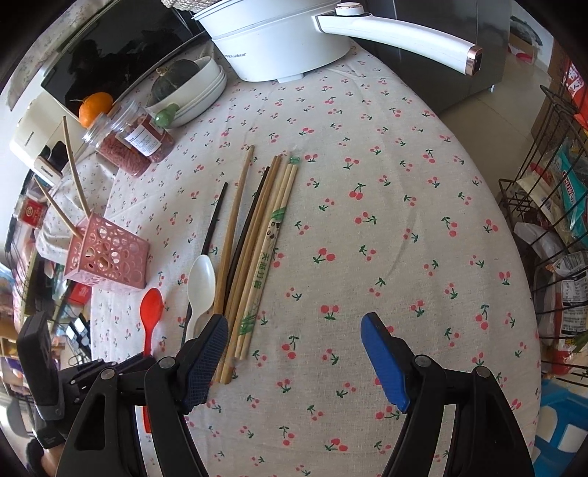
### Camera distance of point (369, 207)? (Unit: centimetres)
18.2 centimetres

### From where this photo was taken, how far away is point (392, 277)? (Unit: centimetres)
15.8 centimetres

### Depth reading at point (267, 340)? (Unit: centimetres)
17.3 centimetres

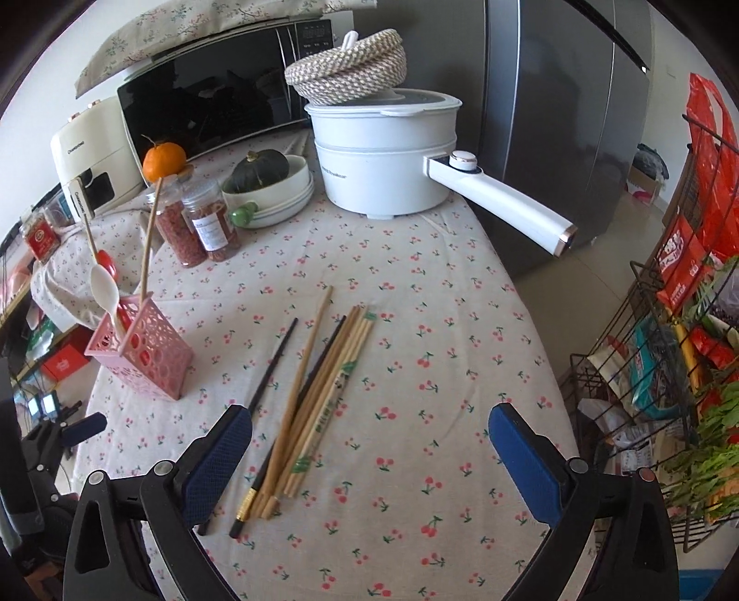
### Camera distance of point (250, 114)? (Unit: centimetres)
42.2 centimetres

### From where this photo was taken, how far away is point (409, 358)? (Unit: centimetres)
27.2 centimetres

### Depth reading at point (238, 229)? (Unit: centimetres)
43.4 centimetres

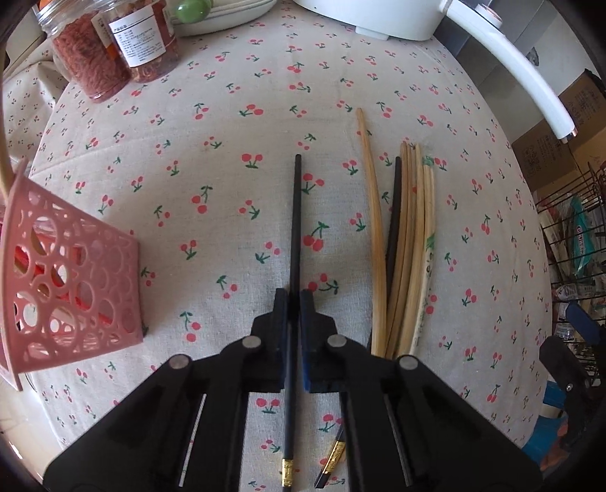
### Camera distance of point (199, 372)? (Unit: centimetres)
6.3 centimetres

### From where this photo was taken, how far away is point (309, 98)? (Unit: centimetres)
15.9 centimetres

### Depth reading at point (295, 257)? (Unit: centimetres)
13.0 centimetres

